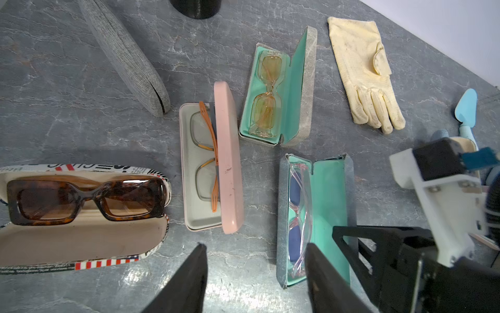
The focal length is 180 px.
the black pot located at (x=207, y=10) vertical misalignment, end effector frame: up 0.156 meters
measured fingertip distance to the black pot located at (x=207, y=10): 0.343 meters
